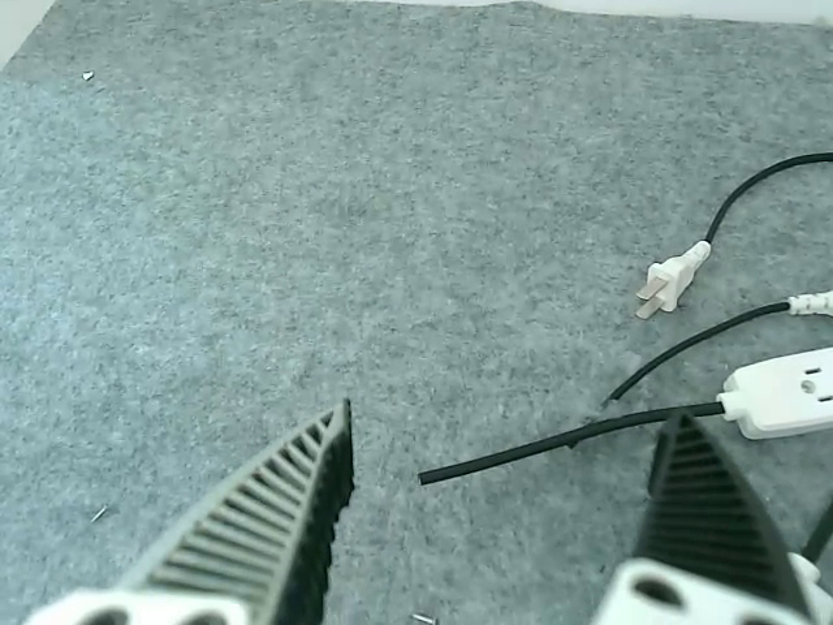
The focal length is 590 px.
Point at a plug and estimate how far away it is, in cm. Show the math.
Location: (669, 279)
Endpoints: (650, 265), (686, 287)
Apparent span = sqrt((686 - 650)^2 + (287 - 265)^2) = 42 px
Physical span: about 2.1 cm
Distance from the camera = focal length * physical span / apparent span = 590 * 2.1 / 42 = 29.5 cm
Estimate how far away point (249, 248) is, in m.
0.33
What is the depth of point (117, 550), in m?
0.26
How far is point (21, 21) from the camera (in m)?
0.50
